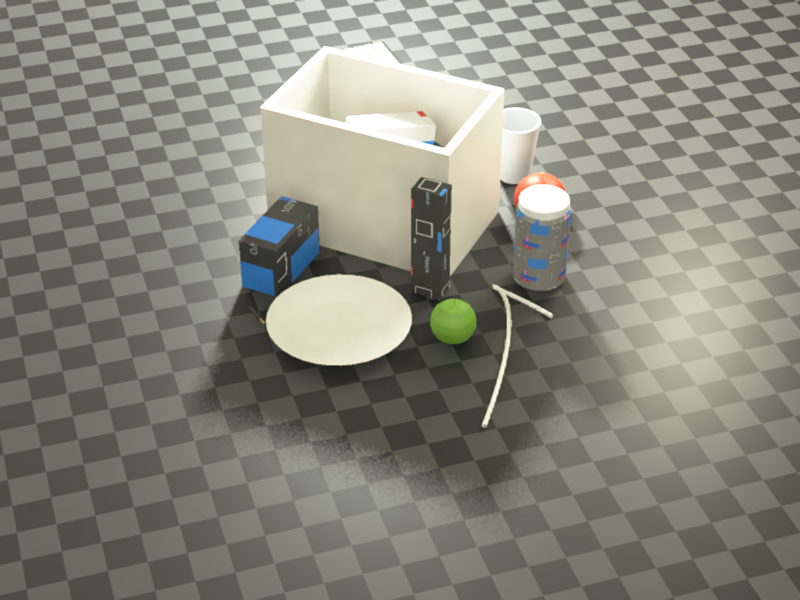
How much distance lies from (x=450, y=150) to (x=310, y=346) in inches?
13.24

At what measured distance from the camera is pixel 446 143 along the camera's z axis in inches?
96.43

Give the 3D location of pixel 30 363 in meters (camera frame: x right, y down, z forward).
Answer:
(-0.511, 0.088, 2.206)

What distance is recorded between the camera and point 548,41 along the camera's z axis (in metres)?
2.928

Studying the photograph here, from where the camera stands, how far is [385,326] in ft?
7.409

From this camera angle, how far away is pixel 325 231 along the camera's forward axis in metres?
2.404

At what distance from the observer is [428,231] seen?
7.390 ft

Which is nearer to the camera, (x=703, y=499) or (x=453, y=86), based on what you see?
(x=703, y=499)

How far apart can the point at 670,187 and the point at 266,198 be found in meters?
0.648

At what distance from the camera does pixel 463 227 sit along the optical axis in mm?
2359

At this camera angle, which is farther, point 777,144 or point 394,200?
point 777,144

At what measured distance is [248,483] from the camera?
2.019 metres

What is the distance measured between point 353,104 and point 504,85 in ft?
1.356

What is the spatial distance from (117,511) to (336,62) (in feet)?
2.710

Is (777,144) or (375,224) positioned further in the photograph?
(777,144)

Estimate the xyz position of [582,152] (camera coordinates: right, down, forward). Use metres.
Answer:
(0.301, -0.243, 2.631)

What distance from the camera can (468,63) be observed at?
286.4 cm
